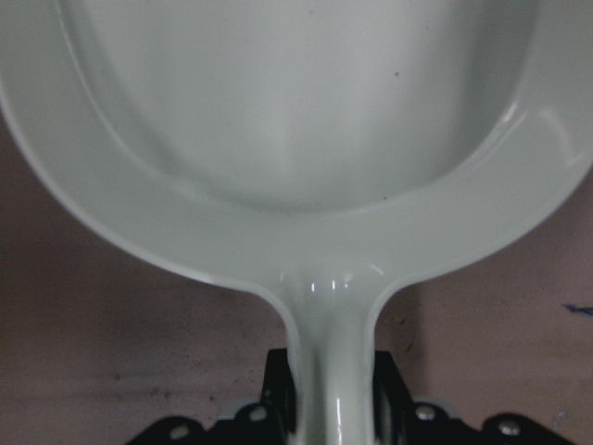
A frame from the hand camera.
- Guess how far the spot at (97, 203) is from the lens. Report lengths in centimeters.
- About 16.6 cm
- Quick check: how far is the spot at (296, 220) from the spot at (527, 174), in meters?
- About 0.092 m
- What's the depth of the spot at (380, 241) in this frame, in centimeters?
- About 16.7 cm
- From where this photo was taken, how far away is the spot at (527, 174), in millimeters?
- About 160 mm
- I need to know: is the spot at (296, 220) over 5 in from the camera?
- Yes
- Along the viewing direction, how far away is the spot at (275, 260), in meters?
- About 0.158 m
